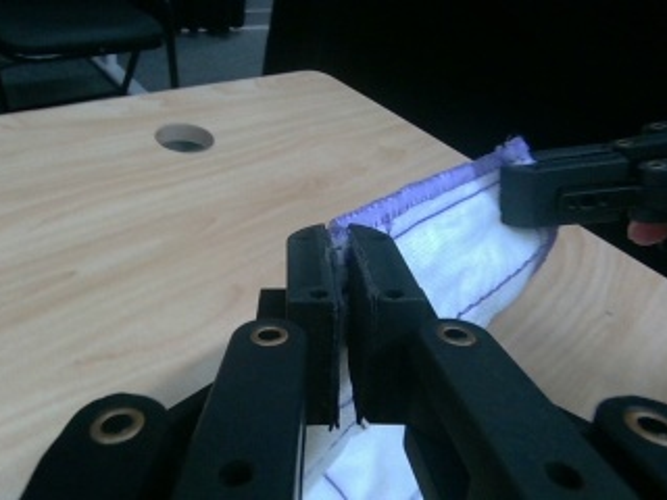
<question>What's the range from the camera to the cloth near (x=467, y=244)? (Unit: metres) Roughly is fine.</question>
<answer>0.15 m</answer>
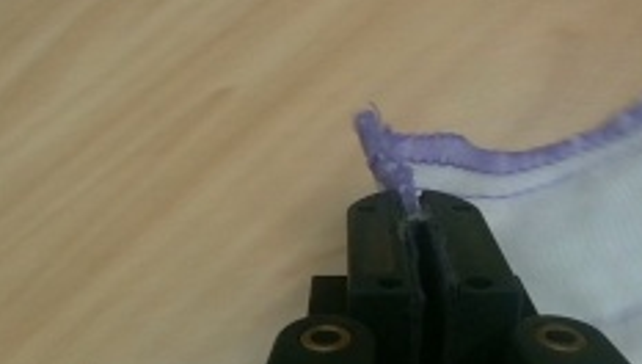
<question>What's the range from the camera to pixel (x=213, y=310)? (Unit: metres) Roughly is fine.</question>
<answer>0.14 m</answer>
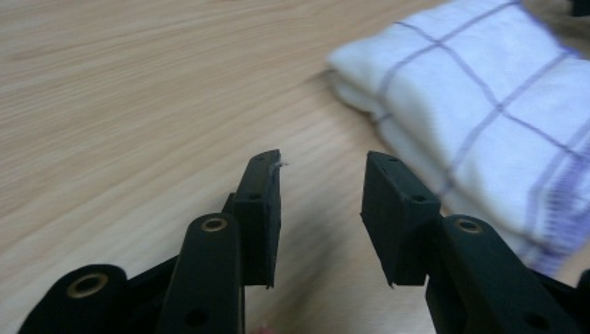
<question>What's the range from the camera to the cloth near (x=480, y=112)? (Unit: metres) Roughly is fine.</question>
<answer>0.14 m</answer>
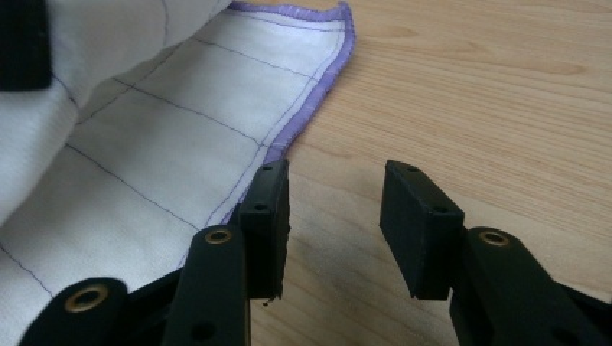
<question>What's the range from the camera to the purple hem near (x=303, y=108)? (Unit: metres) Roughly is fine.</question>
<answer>0.15 m</answer>
